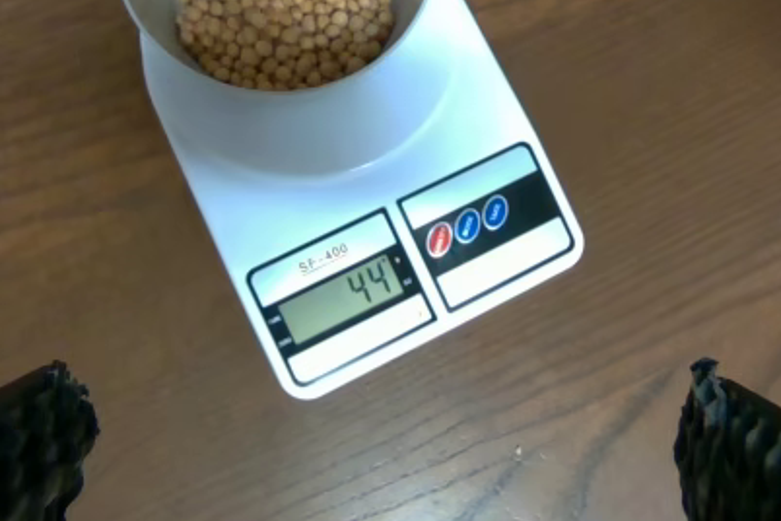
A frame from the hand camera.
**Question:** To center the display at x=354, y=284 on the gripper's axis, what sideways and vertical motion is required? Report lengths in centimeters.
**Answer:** 1.5 centimeters to the left; 8.8 centimeters down.

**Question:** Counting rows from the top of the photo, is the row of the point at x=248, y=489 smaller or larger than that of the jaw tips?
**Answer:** Larger.

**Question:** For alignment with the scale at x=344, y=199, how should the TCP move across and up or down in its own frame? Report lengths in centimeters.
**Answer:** 1.9 centimeters to the left; 5.5 centimeters down.

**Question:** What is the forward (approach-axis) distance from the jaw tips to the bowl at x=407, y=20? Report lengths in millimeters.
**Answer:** About 190 millimeters.

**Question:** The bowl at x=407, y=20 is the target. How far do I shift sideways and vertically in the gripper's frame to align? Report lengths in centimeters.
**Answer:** 0.7 centimeters to the right; 2.1 centimeters up.

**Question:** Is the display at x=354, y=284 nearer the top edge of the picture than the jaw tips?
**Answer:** Yes.

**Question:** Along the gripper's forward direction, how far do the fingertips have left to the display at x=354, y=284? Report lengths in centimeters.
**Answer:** About 16.1 centimeters.

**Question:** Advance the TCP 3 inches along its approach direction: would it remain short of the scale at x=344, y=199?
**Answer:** Yes.

